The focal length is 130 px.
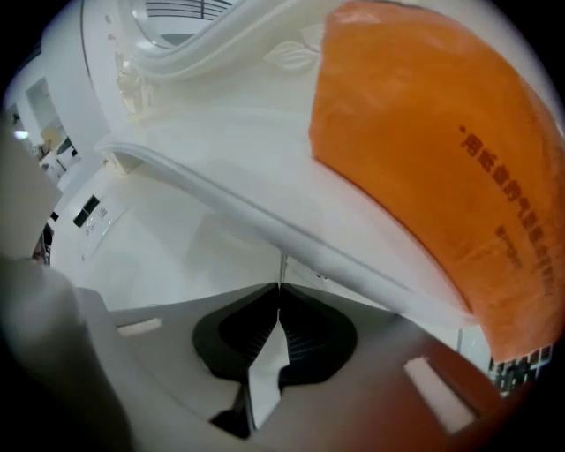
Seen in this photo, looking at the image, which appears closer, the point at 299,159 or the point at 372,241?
the point at 372,241

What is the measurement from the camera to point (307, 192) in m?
0.05

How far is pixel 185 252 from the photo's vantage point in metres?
0.12

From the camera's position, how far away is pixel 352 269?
0.04 m

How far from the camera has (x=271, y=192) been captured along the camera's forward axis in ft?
0.16

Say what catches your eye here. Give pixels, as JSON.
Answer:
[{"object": "orange packet", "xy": [424, 150]}]

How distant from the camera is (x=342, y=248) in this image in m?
0.04

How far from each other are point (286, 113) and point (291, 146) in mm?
84

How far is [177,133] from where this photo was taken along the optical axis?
79 millimetres

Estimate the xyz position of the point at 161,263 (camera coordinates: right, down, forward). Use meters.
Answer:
(-0.127, 0.044, 0.109)

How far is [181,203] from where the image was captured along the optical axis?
155mm

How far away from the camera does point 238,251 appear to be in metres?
0.13

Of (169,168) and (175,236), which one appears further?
(175,236)

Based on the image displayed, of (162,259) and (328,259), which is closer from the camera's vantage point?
(328,259)

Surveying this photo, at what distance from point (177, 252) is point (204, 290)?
0.05 metres

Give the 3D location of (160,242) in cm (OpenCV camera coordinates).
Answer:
(-14.0, 2.3, 12.1)

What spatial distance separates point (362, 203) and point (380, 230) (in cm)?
1.3

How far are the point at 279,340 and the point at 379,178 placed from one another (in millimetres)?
150
